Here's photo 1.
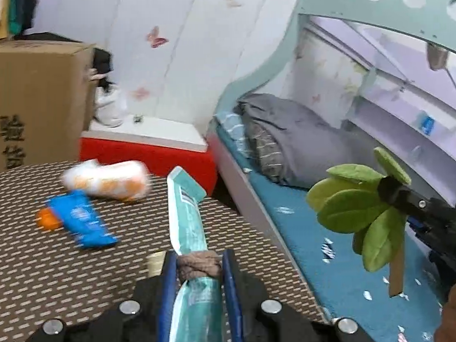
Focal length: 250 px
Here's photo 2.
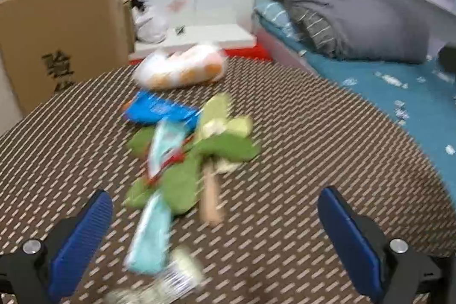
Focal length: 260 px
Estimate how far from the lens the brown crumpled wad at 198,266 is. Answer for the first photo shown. 0.12 m.
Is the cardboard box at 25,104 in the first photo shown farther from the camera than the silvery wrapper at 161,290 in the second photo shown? Yes.
